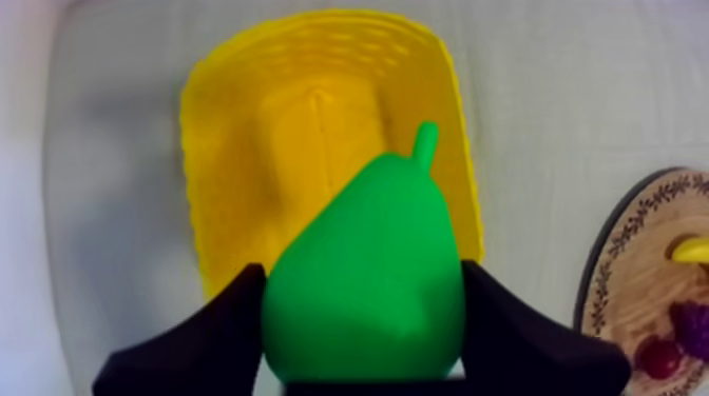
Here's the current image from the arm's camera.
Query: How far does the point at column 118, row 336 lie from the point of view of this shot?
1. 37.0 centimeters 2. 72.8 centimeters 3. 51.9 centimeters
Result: 1.
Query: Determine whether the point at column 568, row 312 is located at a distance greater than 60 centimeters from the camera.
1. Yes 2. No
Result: 2.
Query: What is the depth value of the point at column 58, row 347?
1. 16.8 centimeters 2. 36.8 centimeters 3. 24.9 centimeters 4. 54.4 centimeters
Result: 2.
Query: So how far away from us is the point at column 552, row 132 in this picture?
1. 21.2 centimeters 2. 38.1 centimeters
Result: 2.
